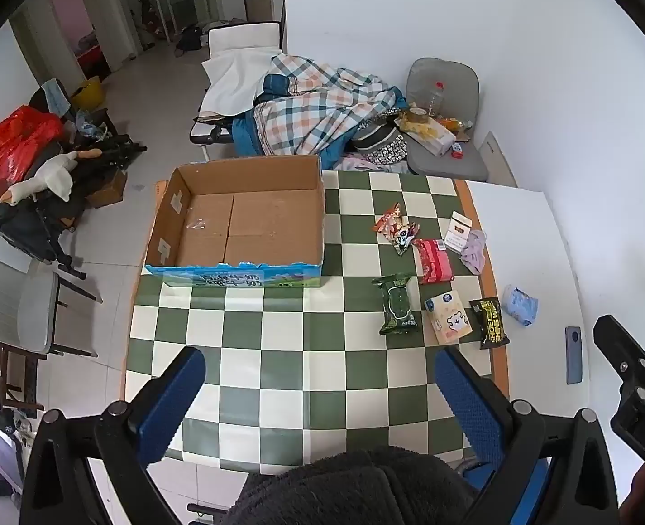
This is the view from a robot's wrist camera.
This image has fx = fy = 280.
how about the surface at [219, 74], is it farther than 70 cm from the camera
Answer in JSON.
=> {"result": true}
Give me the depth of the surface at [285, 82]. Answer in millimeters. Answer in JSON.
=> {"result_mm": 991}
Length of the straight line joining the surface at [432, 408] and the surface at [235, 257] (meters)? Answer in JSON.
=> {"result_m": 0.494}
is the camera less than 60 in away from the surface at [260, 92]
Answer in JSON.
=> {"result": true}
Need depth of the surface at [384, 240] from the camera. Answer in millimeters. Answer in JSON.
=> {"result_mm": 588}
